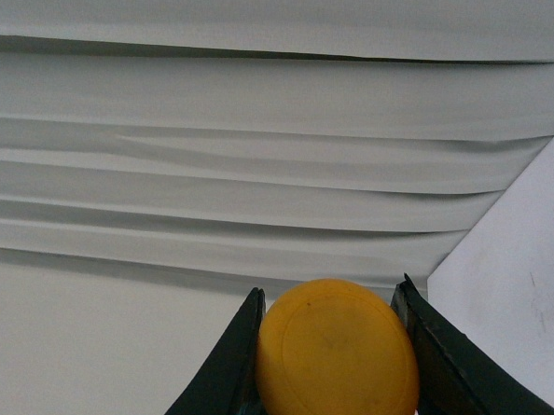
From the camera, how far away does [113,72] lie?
0.35 m

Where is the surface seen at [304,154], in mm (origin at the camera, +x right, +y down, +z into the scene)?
(33, -62, 437)

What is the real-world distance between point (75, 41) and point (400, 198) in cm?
42.3

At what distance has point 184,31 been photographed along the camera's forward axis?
0.998ft

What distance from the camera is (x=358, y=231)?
0.60m

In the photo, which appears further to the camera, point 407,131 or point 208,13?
point 407,131

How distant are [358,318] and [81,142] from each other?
1.480ft

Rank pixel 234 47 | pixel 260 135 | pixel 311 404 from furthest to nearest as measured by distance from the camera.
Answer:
pixel 260 135 > pixel 234 47 > pixel 311 404

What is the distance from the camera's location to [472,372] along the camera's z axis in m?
0.07

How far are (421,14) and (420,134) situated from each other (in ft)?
0.47

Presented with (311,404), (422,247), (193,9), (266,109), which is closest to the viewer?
(311,404)

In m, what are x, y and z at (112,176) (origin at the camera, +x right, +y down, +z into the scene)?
(-0.222, -0.042, 0.504)

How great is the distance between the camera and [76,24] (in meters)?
0.31

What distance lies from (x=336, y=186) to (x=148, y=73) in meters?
0.27

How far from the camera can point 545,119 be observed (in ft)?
1.25

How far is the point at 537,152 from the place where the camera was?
0.43 meters

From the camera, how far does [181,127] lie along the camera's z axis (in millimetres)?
399

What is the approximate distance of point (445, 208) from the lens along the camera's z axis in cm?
54.2

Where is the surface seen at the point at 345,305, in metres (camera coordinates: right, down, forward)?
(0.016, 0.022, 0.084)

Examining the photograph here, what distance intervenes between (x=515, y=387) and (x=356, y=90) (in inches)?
12.65

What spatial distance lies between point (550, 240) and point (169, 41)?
44.3cm

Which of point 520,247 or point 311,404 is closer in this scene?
point 311,404

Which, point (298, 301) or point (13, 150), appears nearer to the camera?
point (298, 301)
